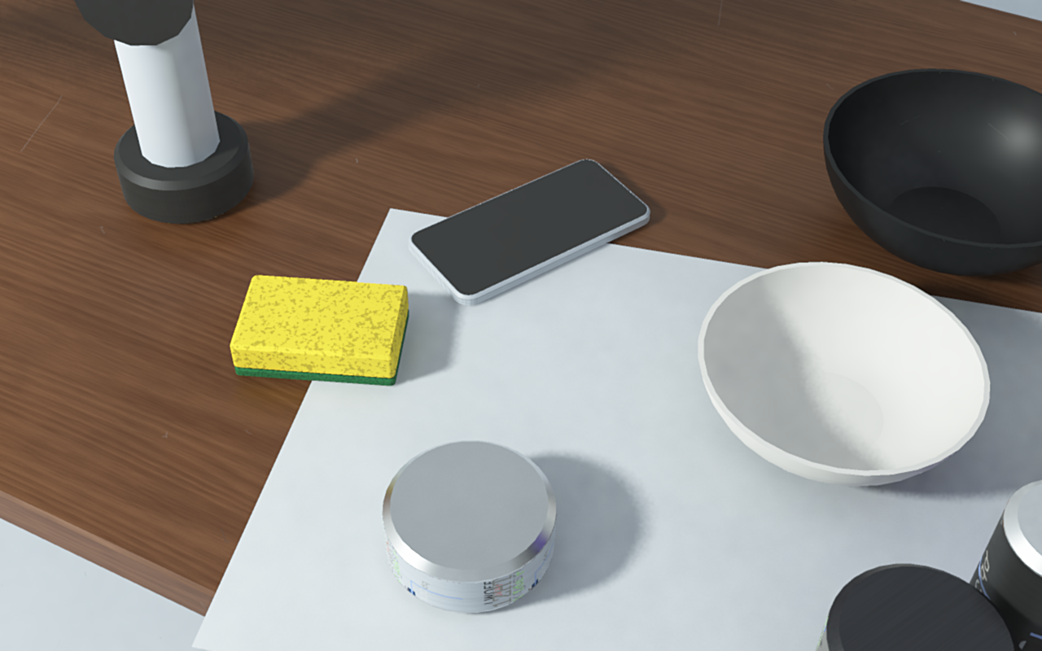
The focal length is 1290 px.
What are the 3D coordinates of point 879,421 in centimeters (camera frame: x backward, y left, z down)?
(-71.0, -19.7, 5.2)

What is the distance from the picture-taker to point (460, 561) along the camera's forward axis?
60.5 centimetres

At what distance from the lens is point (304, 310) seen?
73.3 cm

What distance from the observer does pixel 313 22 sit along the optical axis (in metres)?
0.984

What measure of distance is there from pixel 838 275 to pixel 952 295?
0.096 meters

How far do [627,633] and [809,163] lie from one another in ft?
1.277

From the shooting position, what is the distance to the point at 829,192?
2.796 ft

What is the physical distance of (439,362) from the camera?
0.741 metres

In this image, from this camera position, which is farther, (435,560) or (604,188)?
(604,188)

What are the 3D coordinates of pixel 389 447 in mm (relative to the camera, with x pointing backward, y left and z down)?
(-697, 71, 66)

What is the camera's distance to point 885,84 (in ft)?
2.762

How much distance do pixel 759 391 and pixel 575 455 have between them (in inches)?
4.45

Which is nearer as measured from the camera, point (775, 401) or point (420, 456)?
point (420, 456)

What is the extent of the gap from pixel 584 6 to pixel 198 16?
11.68 inches

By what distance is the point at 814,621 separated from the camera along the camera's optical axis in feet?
2.054

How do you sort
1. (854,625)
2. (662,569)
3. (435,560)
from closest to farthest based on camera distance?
(854,625)
(435,560)
(662,569)

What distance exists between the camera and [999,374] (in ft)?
2.429

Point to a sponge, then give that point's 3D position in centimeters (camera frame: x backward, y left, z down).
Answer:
(321, 330), at (-72.3, 11.1, 0.3)
